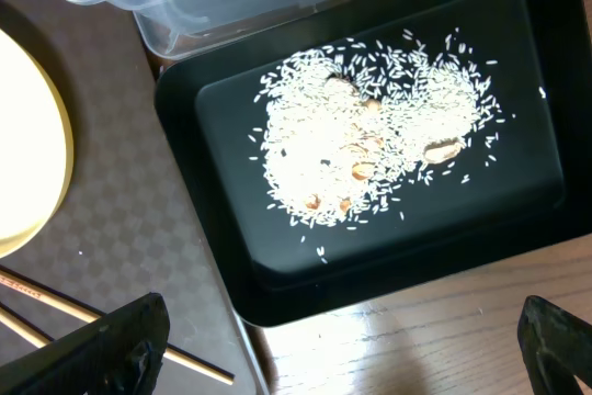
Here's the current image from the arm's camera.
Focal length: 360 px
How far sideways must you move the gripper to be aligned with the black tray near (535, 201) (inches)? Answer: Roughly 5.9 inches to the right.
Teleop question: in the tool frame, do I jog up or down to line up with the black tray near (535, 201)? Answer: Move down.
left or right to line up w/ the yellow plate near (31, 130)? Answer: For the yellow plate near (31, 130), it's left.
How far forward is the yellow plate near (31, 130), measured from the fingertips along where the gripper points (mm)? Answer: Still 186 millimetres.
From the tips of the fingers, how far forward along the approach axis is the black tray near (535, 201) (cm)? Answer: About 17.5 centimetres along the axis.
